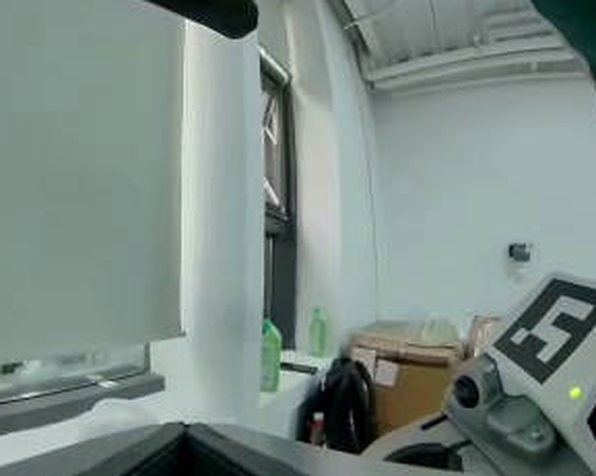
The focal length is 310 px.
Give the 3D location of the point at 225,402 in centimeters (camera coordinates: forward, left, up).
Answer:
(70.5, 16.0, -41.5)

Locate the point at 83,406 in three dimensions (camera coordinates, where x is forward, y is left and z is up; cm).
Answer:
(52.2, 46.1, -38.7)

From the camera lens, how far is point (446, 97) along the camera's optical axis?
2.676m

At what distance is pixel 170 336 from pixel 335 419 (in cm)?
64.2

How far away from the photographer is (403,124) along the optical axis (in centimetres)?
276.2

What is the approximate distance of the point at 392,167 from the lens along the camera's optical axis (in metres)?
2.764

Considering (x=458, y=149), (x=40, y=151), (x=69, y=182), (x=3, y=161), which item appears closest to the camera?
(x=3, y=161)

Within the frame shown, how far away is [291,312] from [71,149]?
1234 mm

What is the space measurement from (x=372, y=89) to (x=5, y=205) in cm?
295.6

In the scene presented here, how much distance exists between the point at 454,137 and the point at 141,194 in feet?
8.842

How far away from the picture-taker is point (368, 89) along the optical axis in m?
2.599

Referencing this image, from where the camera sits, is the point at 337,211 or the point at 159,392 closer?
the point at 159,392

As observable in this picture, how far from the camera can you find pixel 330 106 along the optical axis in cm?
153.1

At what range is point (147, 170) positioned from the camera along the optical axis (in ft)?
2.211

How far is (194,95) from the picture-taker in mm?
807

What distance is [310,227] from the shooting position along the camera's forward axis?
153.8 cm

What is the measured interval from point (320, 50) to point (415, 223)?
161.5 cm

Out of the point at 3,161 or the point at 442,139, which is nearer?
the point at 3,161

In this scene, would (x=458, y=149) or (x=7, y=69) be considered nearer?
(x=7, y=69)

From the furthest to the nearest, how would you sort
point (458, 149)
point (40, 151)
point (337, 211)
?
point (458, 149), point (337, 211), point (40, 151)

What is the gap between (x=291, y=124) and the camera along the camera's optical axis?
5.201 ft

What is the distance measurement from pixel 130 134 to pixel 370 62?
241.5cm

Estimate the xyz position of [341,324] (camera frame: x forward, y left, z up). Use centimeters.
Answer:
(146.4, -21.0, -39.3)
